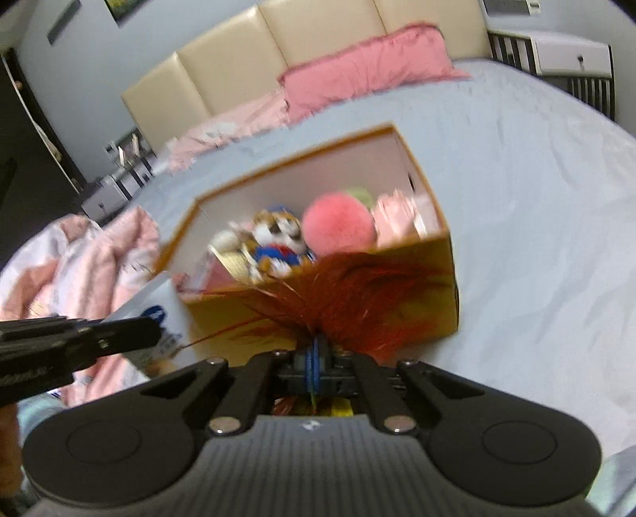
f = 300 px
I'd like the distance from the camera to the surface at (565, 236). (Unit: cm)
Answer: 24.9
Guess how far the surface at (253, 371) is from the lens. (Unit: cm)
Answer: 7.9
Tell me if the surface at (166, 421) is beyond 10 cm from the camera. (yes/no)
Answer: No.
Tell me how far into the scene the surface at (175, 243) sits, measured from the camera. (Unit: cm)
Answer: 35.3
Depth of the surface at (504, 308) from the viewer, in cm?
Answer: 23.5
